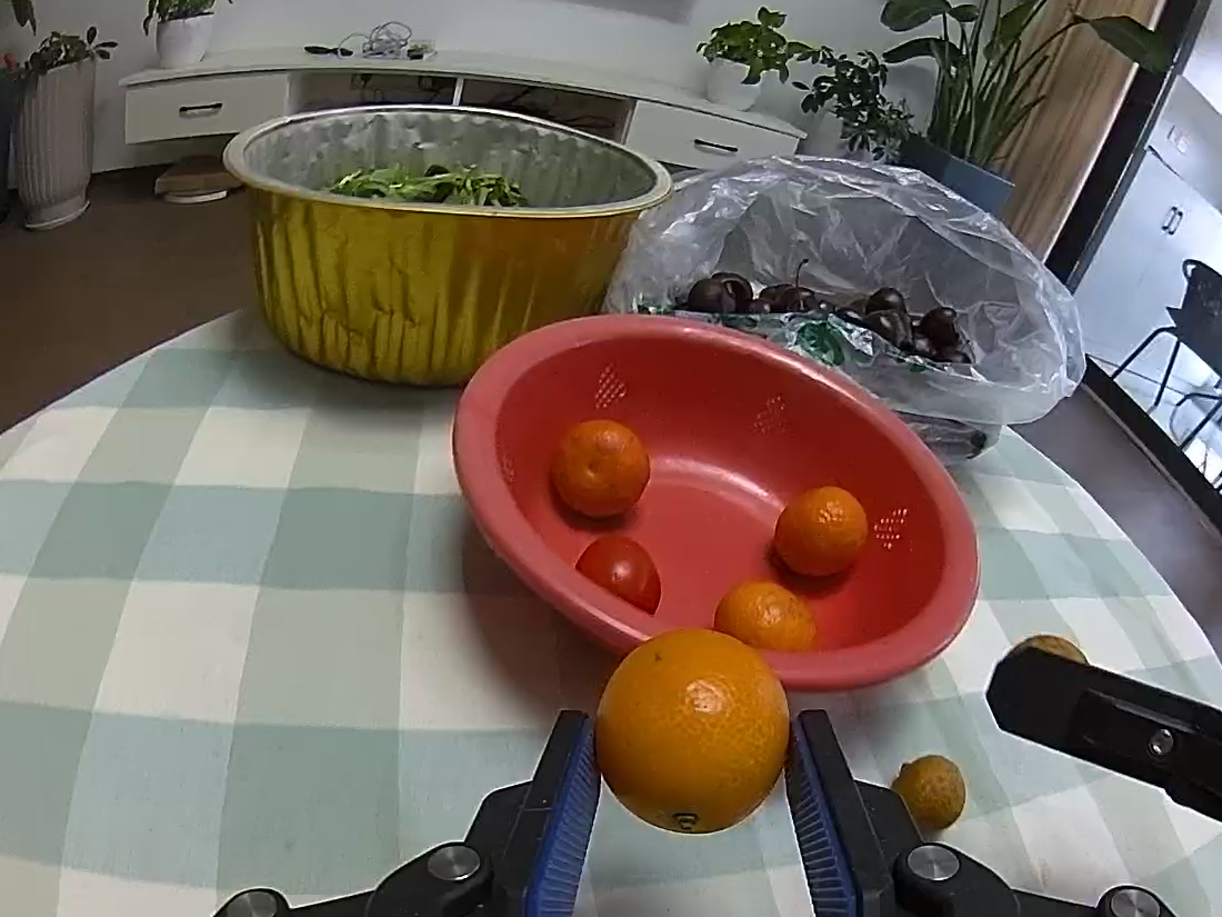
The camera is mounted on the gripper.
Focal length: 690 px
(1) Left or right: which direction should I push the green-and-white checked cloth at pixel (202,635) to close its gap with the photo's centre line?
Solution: Right
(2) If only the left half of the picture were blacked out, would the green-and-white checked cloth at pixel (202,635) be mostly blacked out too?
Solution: Yes
